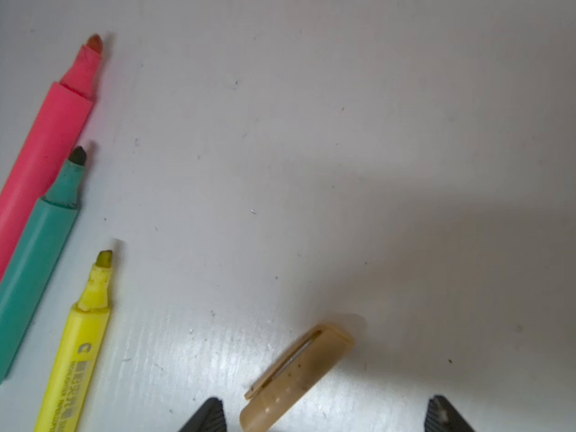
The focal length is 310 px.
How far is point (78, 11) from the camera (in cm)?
14.6
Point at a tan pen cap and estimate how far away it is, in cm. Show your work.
Position in the image: (298, 379)
Edge pixels: (240, 424), (342, 327)
Size in pixels = √((342 − 240)² + (424 − 327)²) = 141 px
Physical size ≈ 5.8 cm
Depth = focal length × physical size / size in pixels = 310 × 5.8 / 141 = 12.8 cm
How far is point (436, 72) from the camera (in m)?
0.128
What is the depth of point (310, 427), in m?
0.137
